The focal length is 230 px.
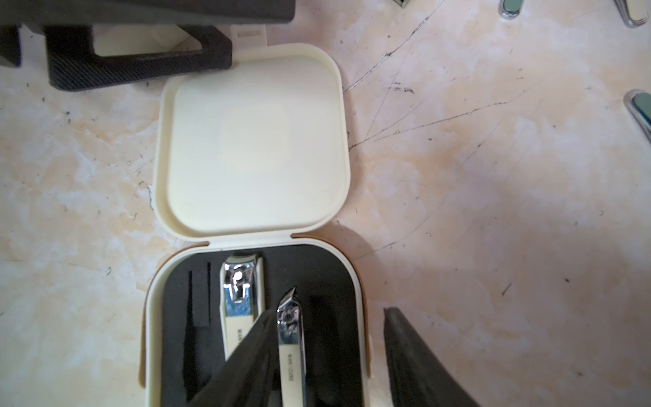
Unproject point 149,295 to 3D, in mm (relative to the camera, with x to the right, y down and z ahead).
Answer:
(-100, 50, 130)

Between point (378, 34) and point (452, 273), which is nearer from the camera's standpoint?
point (452, 273)

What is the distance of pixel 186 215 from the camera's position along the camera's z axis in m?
0.14

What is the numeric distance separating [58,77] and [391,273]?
18.5 centimetres

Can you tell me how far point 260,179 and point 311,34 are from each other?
9.6 cm

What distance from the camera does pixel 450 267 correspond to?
0.13m

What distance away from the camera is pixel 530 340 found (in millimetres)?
123

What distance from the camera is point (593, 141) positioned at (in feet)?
0.45

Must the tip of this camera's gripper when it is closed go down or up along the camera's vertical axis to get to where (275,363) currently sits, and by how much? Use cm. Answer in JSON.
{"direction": "down", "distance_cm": 2.5}

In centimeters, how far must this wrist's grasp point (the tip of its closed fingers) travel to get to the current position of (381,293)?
4.6

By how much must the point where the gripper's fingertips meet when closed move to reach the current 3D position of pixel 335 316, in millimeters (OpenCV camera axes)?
(5, 7, 27)

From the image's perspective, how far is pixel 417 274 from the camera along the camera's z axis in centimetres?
12.9

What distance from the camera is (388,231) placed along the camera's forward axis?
0.435 feet

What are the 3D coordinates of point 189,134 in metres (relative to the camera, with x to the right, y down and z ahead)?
(-0.085, -0.039, 0.142)

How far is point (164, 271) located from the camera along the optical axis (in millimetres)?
130

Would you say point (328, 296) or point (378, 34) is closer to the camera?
point (328, 296)

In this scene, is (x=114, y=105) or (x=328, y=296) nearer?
(x=328, y=296)

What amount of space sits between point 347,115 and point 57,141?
18.9 centimetres

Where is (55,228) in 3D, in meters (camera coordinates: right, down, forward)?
(-0.167, 0.016, 0.141)

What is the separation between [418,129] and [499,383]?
13.7 centimetres

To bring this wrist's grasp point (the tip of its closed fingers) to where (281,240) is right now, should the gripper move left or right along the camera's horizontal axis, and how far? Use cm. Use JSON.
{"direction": "left", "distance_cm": 2.5}

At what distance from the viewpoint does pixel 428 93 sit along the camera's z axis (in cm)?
14.3

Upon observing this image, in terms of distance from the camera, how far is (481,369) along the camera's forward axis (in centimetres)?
12.2

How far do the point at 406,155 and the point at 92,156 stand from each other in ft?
0.65

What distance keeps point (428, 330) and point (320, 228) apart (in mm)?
79
